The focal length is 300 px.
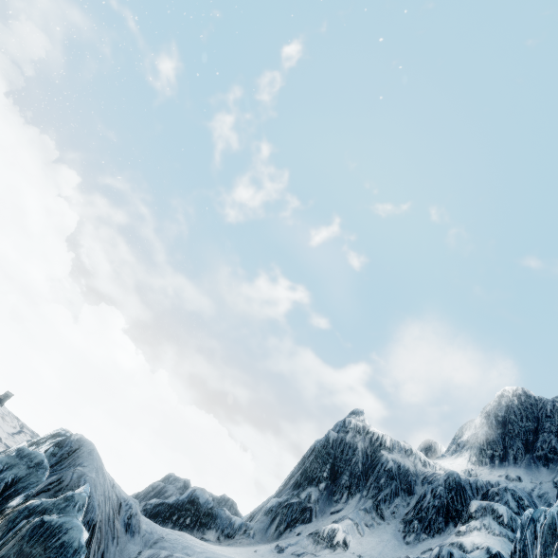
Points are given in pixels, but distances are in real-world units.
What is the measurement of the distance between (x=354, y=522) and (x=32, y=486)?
623 inches

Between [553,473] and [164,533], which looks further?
[553,473]

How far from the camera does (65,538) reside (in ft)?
15.6

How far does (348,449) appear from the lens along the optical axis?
72.9 ft

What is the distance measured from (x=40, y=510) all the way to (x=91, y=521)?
163 cm

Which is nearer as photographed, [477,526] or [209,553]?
[209,553]

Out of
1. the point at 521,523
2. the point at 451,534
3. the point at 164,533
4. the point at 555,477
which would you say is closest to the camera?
the point at 164,533

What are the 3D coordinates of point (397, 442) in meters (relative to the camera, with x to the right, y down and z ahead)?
(9.09, 12.69, 23.81)

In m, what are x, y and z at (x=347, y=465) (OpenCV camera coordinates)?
(4.62, 12.81, 21.01)

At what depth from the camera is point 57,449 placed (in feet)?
25.6

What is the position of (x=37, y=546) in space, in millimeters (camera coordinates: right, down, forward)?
(-3755, 4144, 4598)

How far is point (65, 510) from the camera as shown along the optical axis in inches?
210

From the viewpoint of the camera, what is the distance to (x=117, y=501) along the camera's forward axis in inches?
359

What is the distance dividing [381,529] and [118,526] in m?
13.7

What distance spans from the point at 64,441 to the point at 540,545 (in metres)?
15.6

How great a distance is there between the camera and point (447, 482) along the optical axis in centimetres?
1763

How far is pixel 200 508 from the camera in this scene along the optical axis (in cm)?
1678

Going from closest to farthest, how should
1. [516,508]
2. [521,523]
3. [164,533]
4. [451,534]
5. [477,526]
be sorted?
[164,533] < [521,523] < [477,526] < [451,534] < [516,508]

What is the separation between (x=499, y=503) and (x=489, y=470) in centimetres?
618

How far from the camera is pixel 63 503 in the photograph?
538cm

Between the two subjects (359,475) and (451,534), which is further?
(359,475)

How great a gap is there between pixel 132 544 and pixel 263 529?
1089 centimetres

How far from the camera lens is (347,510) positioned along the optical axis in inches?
700
